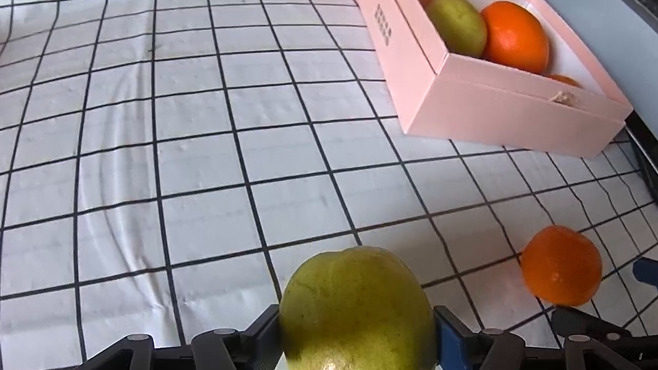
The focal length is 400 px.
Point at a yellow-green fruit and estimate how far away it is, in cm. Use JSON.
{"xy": [358, 335], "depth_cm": 11.6}
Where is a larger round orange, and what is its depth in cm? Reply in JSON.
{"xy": [561, 264], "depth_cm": 18.4}
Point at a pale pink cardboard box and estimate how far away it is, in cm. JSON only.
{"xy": [443, 94], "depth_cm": 22.9}
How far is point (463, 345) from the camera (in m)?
0.10
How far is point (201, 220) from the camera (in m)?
0.19
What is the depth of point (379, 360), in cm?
11.4
